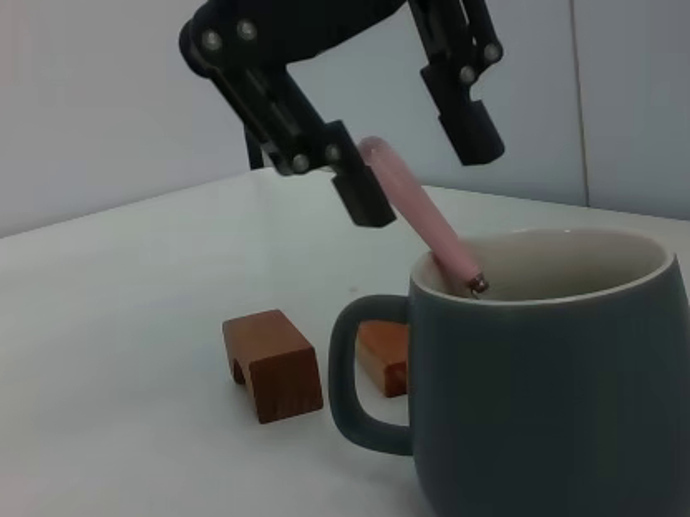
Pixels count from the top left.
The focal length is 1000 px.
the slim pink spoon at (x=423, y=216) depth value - 0.33 meters
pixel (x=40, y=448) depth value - 0.44 meters
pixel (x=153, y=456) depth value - 0.42 meters
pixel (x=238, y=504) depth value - 0.37 meters
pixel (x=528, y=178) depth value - 0.75 meters
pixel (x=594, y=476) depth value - 0.29 meters
